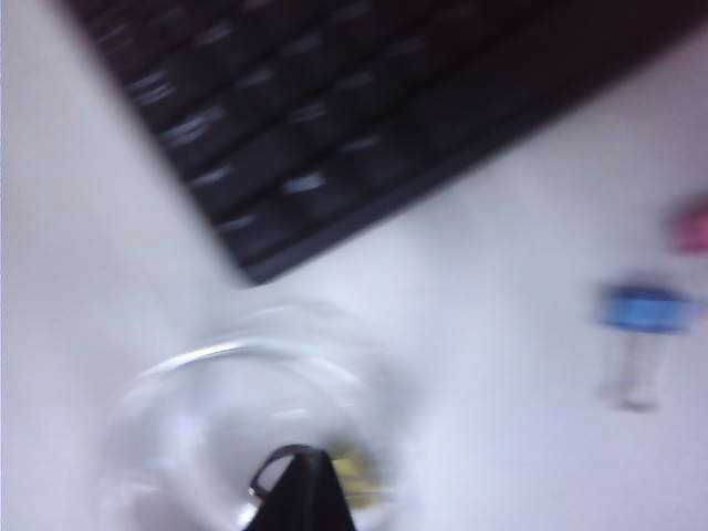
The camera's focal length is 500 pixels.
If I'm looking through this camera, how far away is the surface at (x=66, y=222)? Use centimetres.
21.0
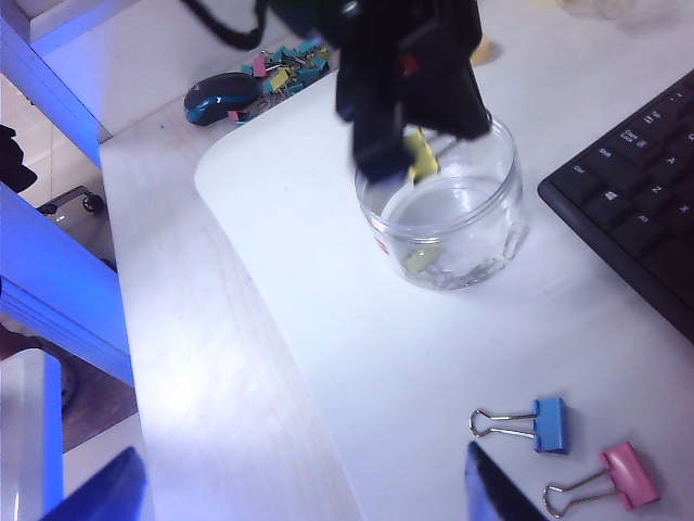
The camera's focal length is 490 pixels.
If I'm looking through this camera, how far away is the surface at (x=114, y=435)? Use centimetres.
127.6
